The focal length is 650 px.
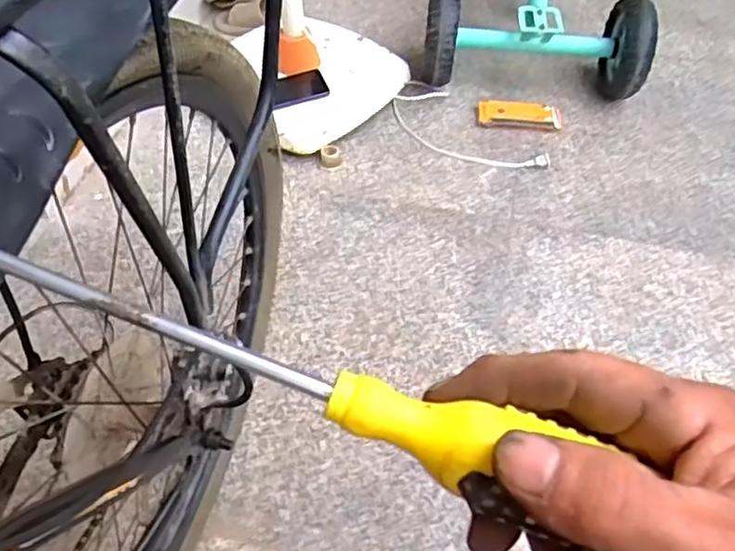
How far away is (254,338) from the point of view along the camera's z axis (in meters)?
0.83

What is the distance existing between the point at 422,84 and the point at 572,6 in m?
0.52

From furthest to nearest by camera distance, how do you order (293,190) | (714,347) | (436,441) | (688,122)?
(688,122) > (293,190) > (714,347) > (436,441)

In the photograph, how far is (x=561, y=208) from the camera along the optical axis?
3.718 ft

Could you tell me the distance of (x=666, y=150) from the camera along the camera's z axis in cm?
121.4

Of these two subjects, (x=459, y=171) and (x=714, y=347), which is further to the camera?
(x=459, y=171)

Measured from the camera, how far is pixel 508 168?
1187 mm

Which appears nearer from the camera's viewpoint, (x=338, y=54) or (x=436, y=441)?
(x=436, y=441)

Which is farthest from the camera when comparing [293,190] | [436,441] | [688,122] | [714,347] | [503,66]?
[503,66]

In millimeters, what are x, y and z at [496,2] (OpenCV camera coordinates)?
(305, -650, 1535)

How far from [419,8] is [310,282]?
0.81m

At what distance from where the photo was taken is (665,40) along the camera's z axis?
1.41 meters

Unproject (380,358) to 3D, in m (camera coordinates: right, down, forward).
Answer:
(0.019, 0.121, 0.937)

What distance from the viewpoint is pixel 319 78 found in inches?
48.67

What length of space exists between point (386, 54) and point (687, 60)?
63.8 cm

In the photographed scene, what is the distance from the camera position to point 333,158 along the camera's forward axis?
1184 mm

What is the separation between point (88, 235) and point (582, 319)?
802 millimetres

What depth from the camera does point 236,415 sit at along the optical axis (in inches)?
32.44

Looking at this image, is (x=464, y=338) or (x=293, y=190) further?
(x=293, y=190)

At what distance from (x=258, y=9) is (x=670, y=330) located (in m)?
1.07

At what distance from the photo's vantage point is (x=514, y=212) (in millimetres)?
1130

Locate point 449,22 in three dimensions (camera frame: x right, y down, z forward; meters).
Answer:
(0.149, -0.461, 1.177)

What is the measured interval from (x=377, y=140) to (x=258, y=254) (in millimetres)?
549
